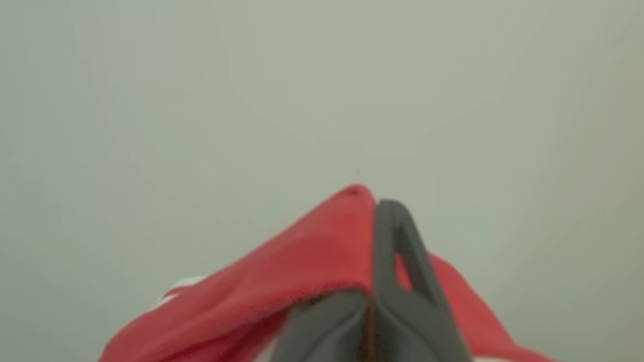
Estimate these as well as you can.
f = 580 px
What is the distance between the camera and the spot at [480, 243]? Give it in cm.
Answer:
Somewhere near 77.4 centimeters.
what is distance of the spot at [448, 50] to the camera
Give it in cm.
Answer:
Close to 67.8 centimeters.
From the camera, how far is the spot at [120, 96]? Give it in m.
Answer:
0.600 meters or so.
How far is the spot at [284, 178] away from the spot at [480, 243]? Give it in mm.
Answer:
They're about 291 millimeters apart.
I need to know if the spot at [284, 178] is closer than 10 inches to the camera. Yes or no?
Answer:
No
